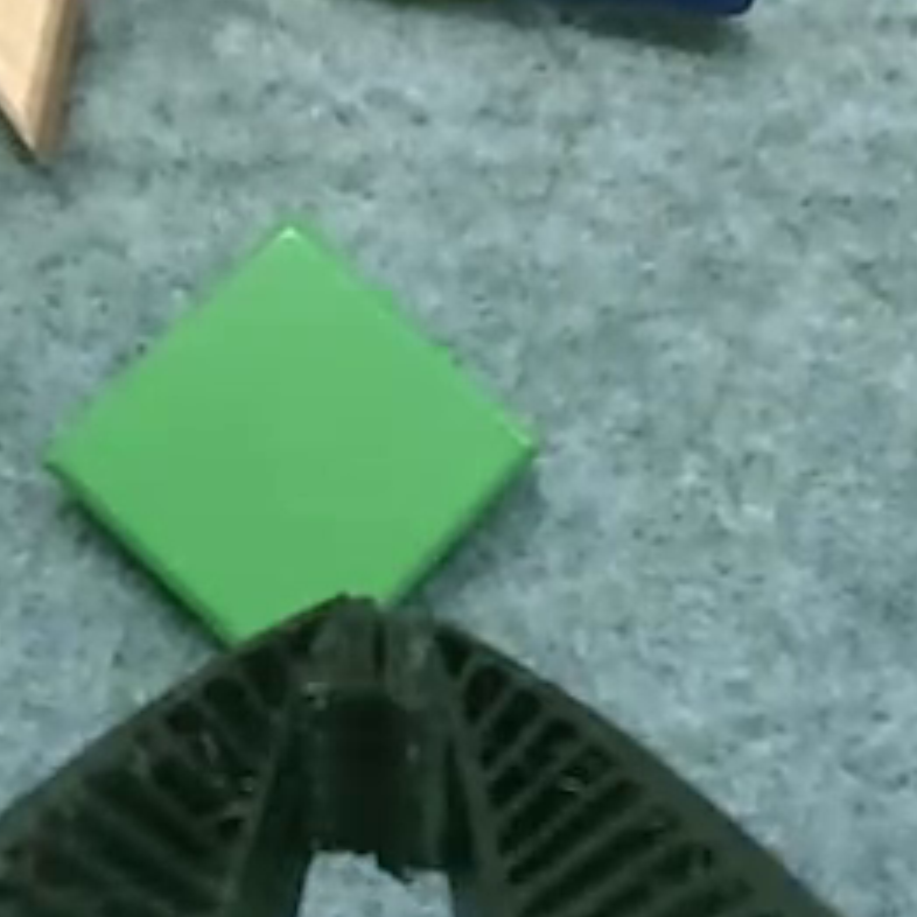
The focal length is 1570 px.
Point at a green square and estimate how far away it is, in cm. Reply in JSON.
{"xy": [292, 432], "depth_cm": 15.7}
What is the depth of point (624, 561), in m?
0.166
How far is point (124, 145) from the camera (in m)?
0.171
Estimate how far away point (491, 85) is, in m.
0.174
